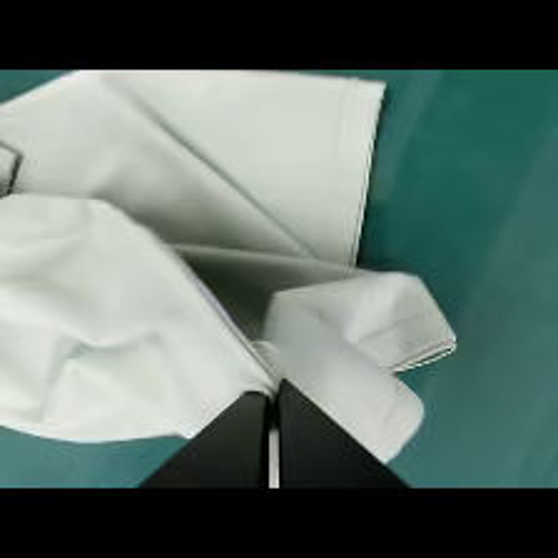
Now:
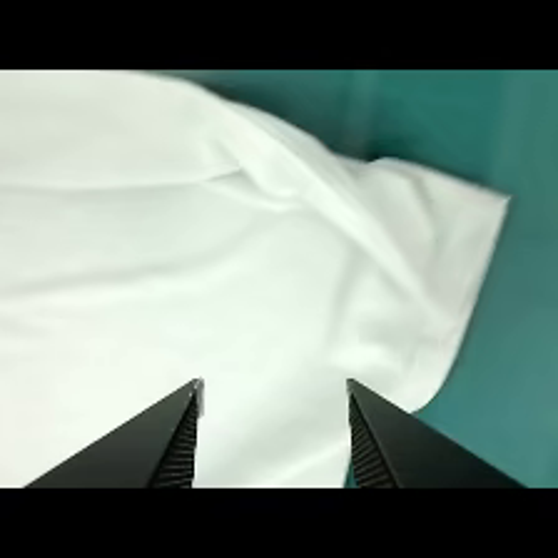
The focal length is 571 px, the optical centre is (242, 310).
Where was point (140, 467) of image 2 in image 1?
on the gripper
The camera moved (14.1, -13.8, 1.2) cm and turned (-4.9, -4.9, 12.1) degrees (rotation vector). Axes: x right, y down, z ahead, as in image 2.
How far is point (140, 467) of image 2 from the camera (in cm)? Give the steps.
Match in image 1: it moves with the camera, so can't triangulate
Depth by eye ≈ 11.4 cm
